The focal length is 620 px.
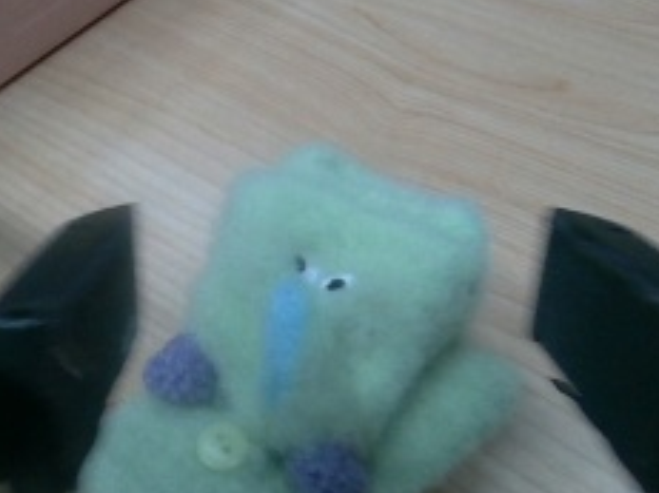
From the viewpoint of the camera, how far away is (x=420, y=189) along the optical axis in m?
0.219

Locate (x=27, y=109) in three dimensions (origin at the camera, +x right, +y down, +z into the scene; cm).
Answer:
(-12.4, -5.6, 24.2)

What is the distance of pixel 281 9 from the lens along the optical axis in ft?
0.919

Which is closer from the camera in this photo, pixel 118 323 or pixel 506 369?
pixel 118 323

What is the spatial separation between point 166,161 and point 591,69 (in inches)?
6.81

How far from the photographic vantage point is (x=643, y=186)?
22.1 cm

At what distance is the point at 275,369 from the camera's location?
0.464 ft

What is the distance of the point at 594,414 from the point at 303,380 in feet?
0.223

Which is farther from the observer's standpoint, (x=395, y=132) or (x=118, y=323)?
(x=395, y=132)

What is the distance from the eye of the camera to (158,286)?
0.196 metres

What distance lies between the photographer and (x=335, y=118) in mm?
239

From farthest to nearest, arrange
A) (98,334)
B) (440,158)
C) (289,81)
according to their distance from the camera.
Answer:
(289,81) > (440,158) > (98,334)

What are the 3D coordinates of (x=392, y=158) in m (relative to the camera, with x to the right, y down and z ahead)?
(0.022, -0.032, 0.228)

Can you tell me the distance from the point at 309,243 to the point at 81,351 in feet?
0.288

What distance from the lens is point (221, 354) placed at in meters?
0.157

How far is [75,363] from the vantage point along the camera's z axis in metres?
0.070

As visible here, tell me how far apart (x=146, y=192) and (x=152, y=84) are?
5.9cm
